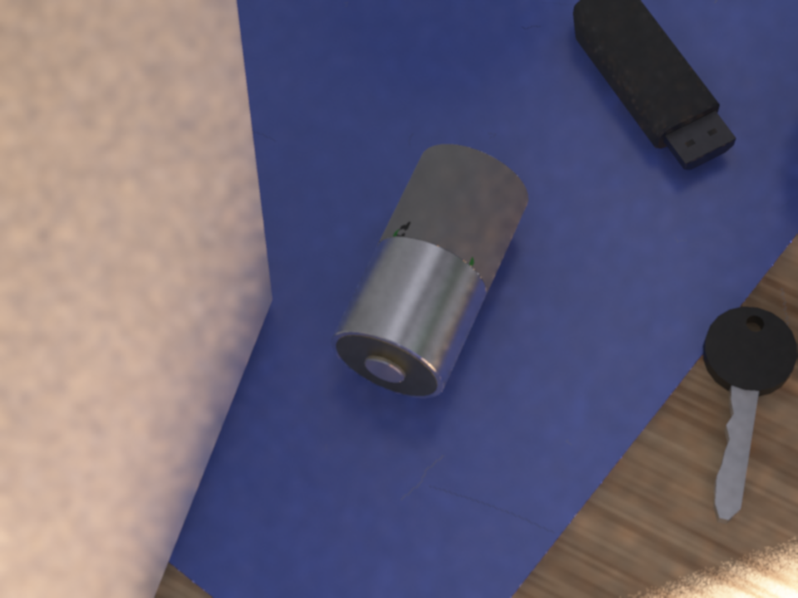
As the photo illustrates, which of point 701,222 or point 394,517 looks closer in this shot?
point 394,517

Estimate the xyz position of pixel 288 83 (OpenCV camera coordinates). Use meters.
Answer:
(-0.026, -0.051, 0.425)

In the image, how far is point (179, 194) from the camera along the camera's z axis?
0.297 meters

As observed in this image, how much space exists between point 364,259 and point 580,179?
0.178 feet

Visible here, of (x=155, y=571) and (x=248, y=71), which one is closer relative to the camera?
(x=155, y=571)

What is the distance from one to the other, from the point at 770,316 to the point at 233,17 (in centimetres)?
15.5

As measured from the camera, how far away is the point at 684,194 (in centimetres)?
41.3

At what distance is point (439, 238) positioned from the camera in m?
0.377

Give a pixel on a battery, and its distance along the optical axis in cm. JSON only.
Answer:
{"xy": [431, 271], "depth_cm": 37.4}

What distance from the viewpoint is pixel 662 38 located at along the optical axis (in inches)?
16.57

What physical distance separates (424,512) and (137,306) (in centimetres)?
10.8

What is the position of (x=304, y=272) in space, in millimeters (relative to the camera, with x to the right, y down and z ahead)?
(-21, -6, 403)

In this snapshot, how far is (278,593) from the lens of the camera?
0.369 m

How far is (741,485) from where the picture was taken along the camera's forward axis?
378 millimetres

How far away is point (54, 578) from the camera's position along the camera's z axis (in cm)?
29.0

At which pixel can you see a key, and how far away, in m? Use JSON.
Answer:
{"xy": [745, 380], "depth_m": 0.388}

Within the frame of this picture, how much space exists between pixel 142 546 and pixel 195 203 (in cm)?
7.4

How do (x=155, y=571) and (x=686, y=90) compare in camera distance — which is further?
(x=686, y=90)

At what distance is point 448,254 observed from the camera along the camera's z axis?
37.6cm
